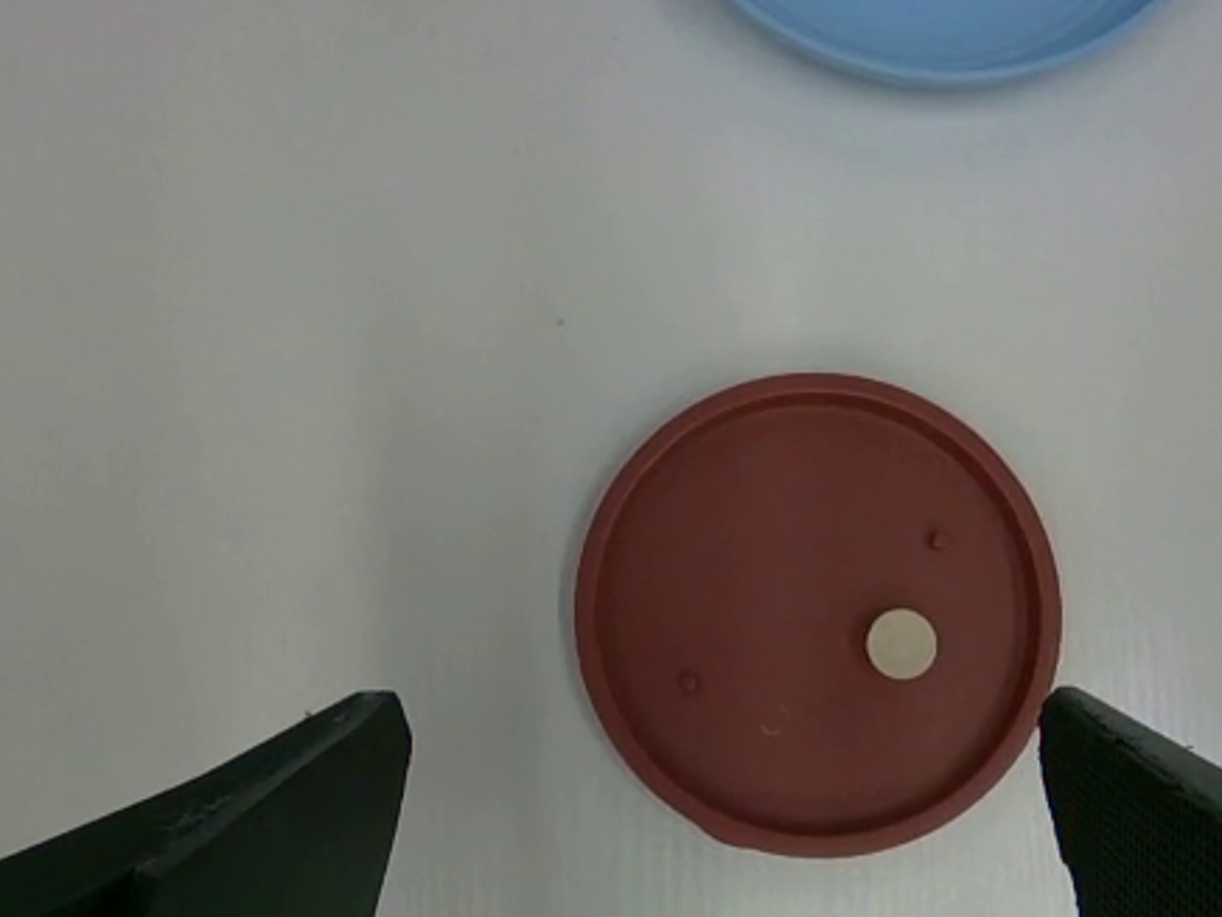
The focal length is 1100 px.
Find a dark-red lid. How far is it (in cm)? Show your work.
Location: (777, 548)
Edge pixels: (575, 615), (1060, 615)
Apparent span = 1060 - 575 = 485 px
Real span ≈ 14.5 cm
Depth = focal length × real span / apparent span = 1100 × 14.5 / 485 = 32.9 cm
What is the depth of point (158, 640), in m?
0.33
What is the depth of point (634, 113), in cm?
35.4
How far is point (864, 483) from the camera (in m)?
0.34
